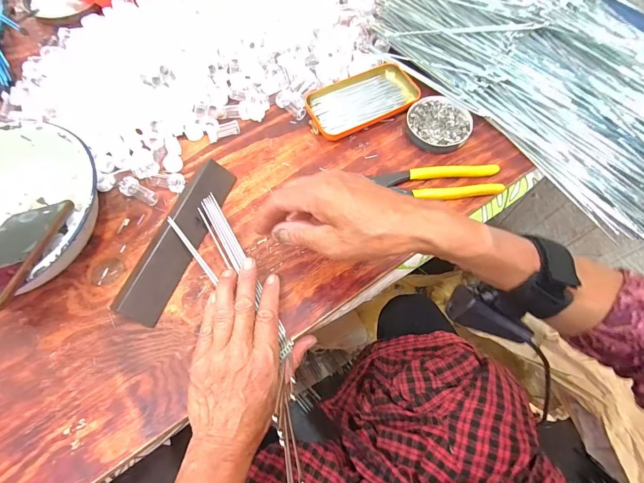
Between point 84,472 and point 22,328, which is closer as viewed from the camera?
point 84,472

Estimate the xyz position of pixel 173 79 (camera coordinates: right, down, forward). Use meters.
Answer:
(-0.202, -0.220, 0.472)

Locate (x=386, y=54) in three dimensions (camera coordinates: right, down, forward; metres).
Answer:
(0.090, -0.262, 0.486)

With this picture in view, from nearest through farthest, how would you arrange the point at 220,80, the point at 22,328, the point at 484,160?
the point at 22,328
the point at 484,160
the point at 220,80

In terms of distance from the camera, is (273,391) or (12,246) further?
(12,246)

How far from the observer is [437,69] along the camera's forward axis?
47.5 centimetres

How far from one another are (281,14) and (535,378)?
0.94m

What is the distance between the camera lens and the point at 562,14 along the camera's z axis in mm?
452

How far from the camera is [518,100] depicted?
0.45 meters

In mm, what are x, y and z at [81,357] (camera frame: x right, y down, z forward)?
(-241, 116, 347)

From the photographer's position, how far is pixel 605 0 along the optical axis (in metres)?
0.49

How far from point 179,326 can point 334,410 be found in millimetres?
374

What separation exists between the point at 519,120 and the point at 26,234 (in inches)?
23.49

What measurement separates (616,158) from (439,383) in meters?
0.35

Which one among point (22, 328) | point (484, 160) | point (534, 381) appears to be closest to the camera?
point (22, 328)

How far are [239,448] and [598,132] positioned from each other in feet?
1.71

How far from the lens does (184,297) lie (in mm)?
370

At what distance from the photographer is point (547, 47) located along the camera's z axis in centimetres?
43.9

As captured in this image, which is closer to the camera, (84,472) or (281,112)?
(84,472)

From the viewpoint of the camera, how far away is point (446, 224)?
0.821ft

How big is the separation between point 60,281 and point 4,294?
0.10m

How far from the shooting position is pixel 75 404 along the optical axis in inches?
13.13

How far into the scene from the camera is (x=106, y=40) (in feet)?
1.71
